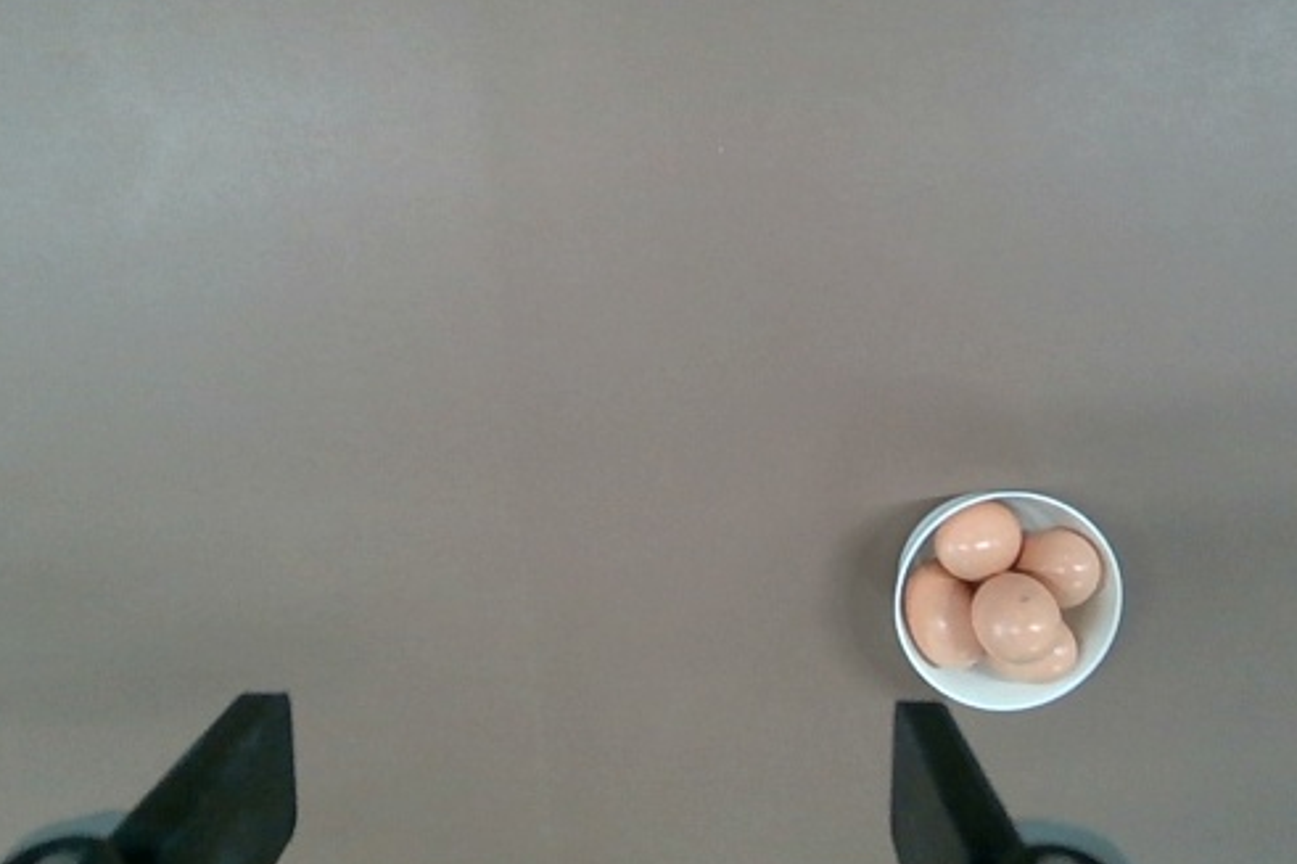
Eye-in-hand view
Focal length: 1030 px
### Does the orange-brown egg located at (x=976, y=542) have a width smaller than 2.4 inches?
yes

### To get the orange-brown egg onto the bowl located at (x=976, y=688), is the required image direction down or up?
down

